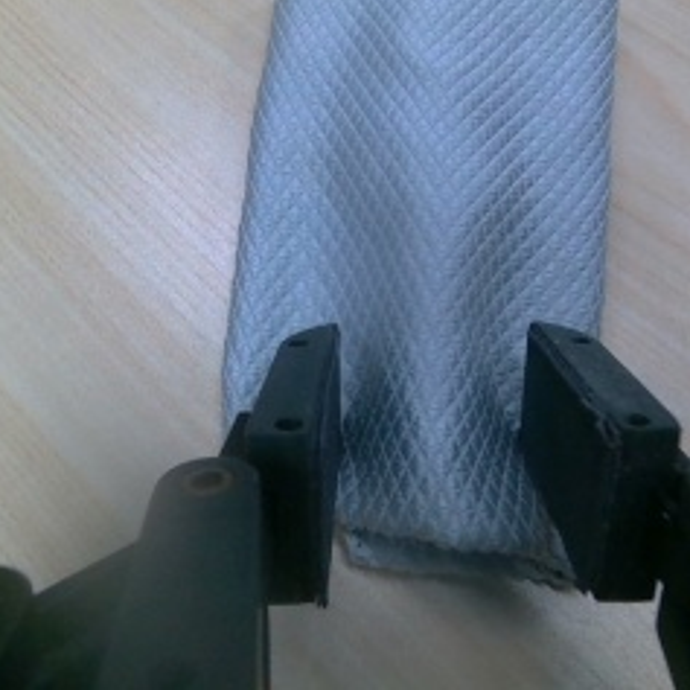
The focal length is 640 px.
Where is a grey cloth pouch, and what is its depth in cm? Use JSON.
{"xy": [423, 222], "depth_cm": 10.8}
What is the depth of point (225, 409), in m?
0.116
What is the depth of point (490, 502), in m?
0.092
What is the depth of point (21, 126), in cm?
13.8
